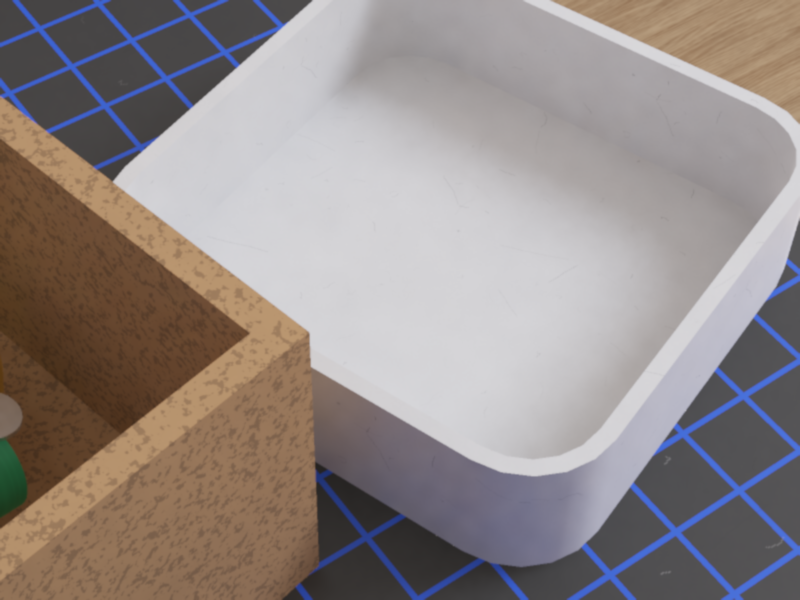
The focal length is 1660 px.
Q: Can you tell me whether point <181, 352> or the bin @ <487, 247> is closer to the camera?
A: Point <181, 352>.
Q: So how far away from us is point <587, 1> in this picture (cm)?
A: 171.7 cm.
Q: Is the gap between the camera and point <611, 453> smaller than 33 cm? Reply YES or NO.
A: NO.
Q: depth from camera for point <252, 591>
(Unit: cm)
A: 50.3 cm.
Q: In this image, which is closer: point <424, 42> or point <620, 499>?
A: Point <620, 499>.
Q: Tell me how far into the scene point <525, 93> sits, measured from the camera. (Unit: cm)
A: 66.1 cm.
